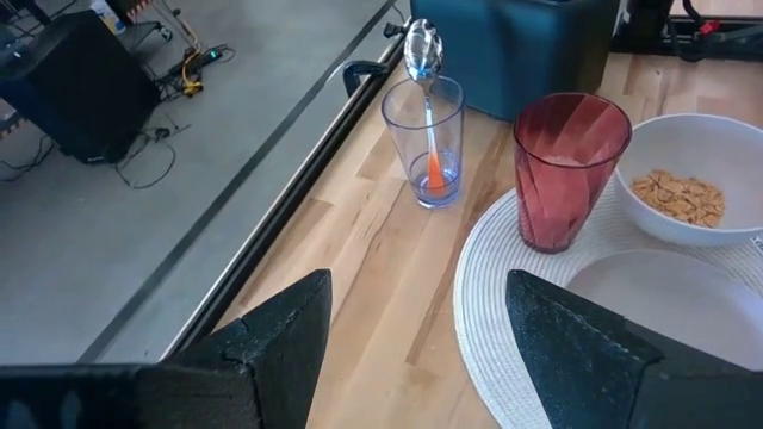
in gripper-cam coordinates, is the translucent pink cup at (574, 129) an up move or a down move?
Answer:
up
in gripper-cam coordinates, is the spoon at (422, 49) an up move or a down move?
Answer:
up
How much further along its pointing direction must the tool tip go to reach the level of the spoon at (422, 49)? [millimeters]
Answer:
353
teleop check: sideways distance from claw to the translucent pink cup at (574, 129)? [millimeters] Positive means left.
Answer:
-163
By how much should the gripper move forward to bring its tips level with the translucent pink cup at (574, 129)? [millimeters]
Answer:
265
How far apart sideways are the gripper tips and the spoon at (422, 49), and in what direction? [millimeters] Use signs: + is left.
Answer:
-29
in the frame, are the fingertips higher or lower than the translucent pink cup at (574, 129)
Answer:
lower
